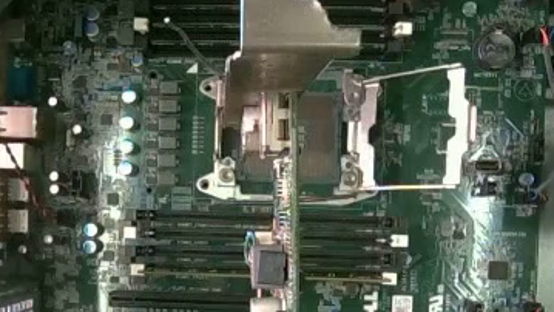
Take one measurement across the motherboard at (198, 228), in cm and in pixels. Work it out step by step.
Physical span ≈ 29.4 cm
Edges: (16, 225), (536, 236)
Span in pixels = √((536 - 16)² + (236 - 225)²) = 520 px
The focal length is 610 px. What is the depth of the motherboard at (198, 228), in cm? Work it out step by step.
Depth = focal length · physical span / span in pixels = 610 · 29.4 / 520 = 34.5 cm
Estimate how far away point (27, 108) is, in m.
0.328
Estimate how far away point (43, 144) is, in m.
0.353
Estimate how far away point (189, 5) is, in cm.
34.8
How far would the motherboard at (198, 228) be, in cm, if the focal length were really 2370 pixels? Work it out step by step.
Depth = focal length · physical span / span in pixels = 2370 · 29.4 / 520 = 134.0 cm
